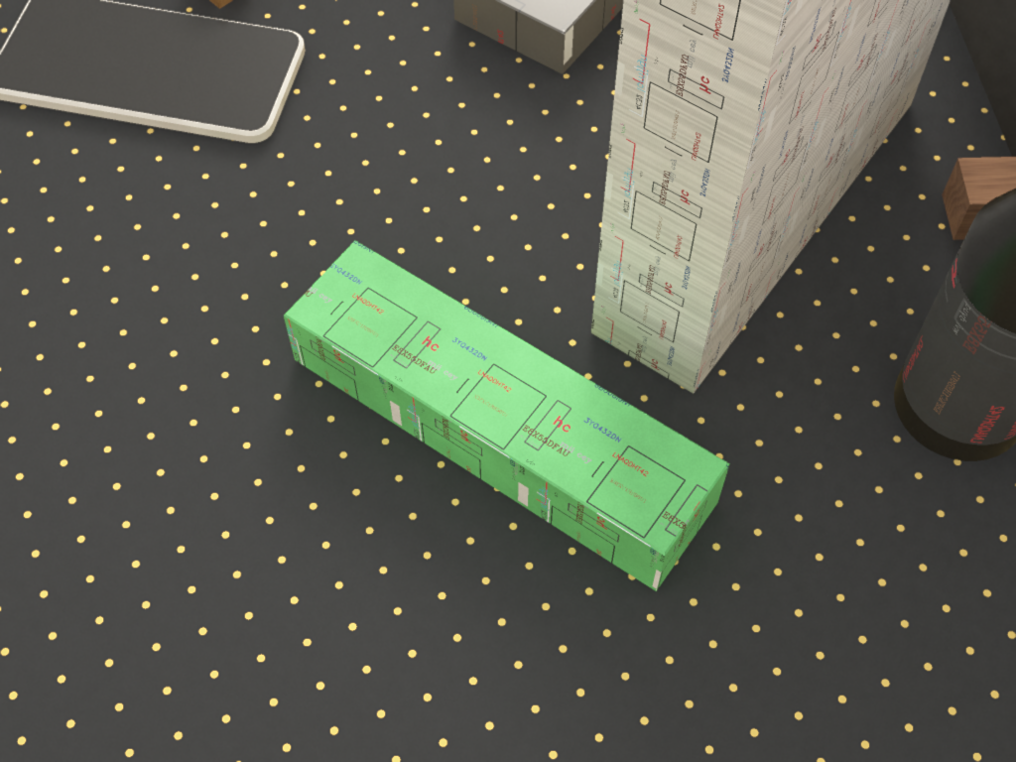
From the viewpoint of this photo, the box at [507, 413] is 54.3 cm away.
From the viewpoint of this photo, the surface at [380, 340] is 56.1 cm away.
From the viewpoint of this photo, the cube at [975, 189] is 61.4 cm away.
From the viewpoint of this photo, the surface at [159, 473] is 57.0 cm away.
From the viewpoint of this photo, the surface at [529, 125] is 66.9 cm away.
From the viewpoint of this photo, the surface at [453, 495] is 56.5 cm away.
